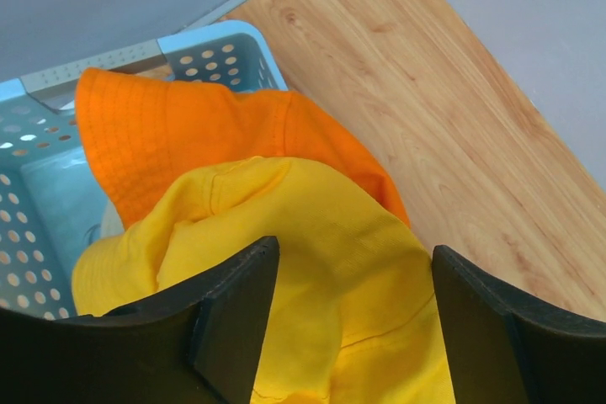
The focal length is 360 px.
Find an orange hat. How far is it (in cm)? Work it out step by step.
Pixel: (162, 128)
Opposite edges: (84, 148), (361, 145)
Apparent size = sqrt((361 - 84)^2 + (148 - 145)^2) = 277 px
True size ≈ 16.1 cm
Depth = focal length * true size / apparent size = 360 * 16.1 / 277 = 20.9 cm
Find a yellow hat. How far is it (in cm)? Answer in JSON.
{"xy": [353, 344], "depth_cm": 17.3}
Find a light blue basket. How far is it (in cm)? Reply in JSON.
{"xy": [49, 197], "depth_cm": 27.7}
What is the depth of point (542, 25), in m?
0.330
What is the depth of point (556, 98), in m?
0.369
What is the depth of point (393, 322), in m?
0.162
